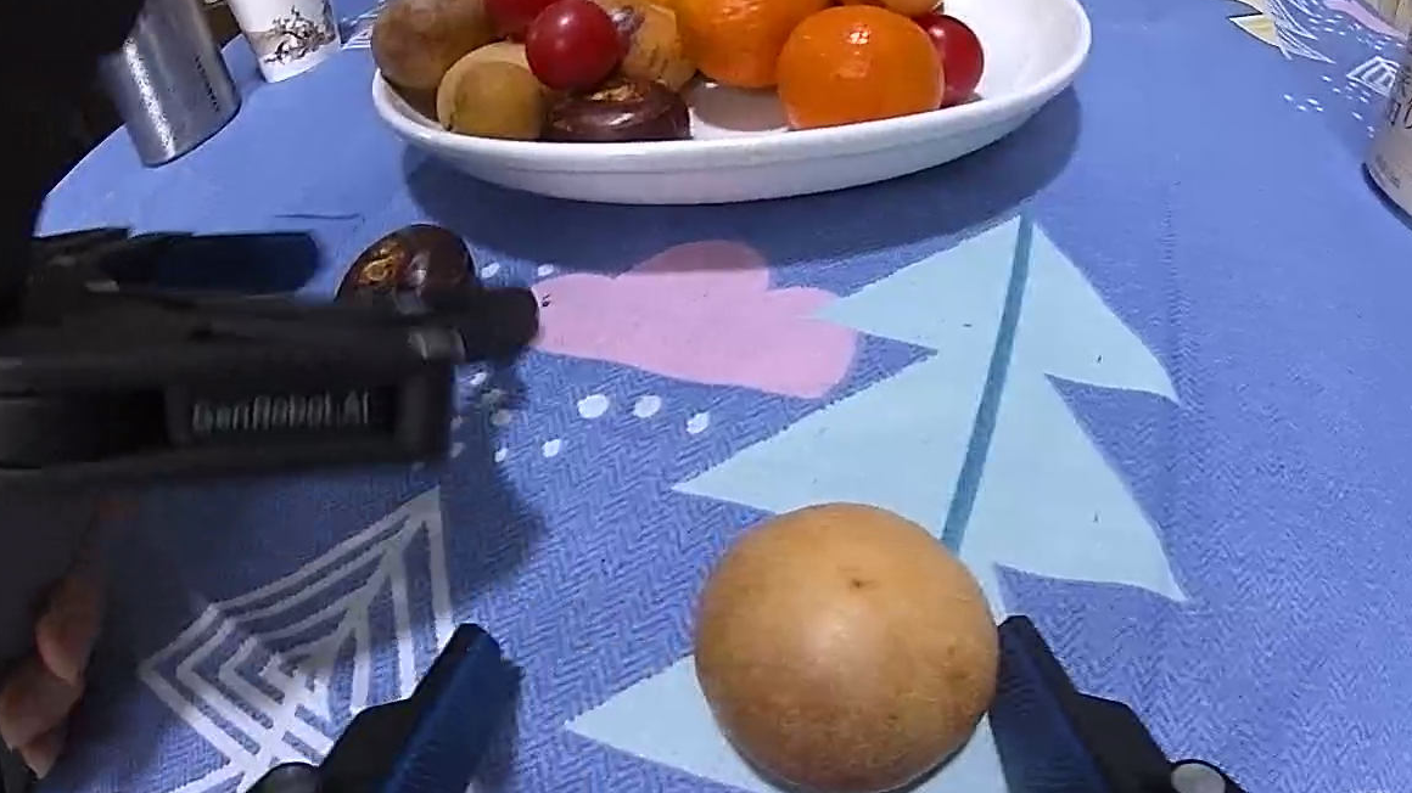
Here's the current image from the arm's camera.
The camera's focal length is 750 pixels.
Input: Set the gripper width for the tan round fruit at (847, 646): how wide is it? Use centimeters. Reply in plain English.
Output: Probably around 4.1 cm.
Input: Estimate how far the tan round fruit at (847, 646) lies from the dark brown fruit at (617, 113) in the physical scene. Use centimeters. Reply in plain English.
Output: Somewhere around 15.3 cm.
Input: In terms of distance to the camera, which is greater: the dark brown fruit at (617, 113) or the tan round fruit at (847, 646)? Reply in plain English.
Output: The dark brown fruit is farther.
